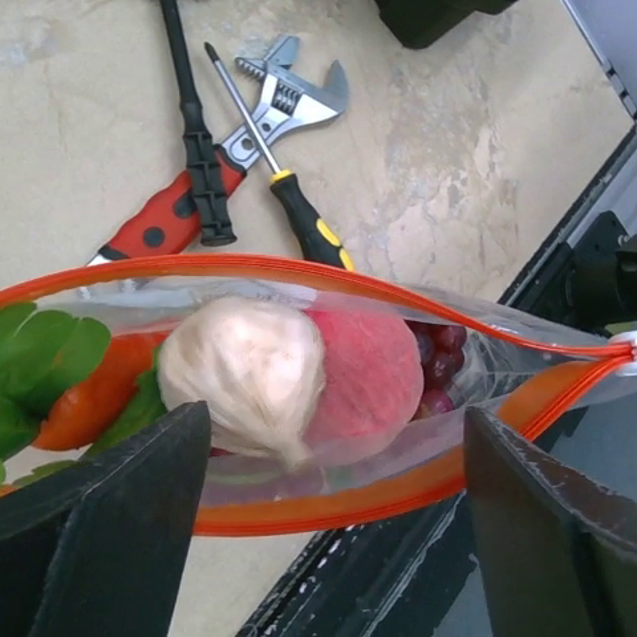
Should you shift left or right to be lined up with the screwdriver at (x=321, y=248)? Left.
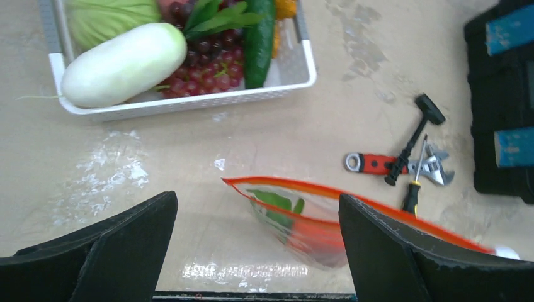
Should you shift left or right to be lined up with the white slatted basket at (x=291, y=75)? Right.
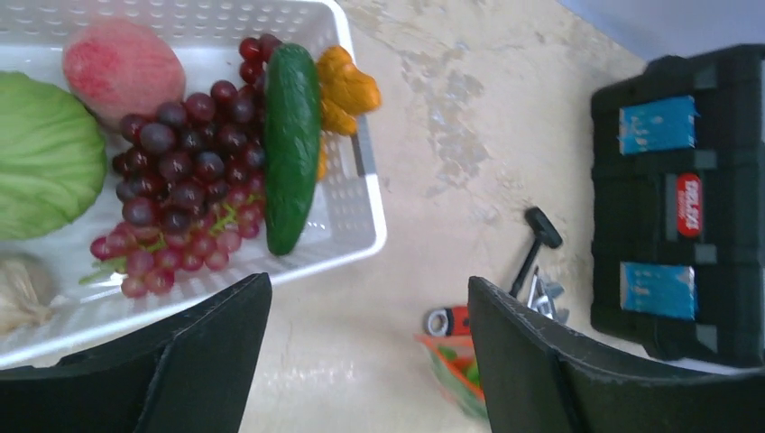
Should you shift left or right to be lined up with the green cabbage at (x=51, y=139)? Left.
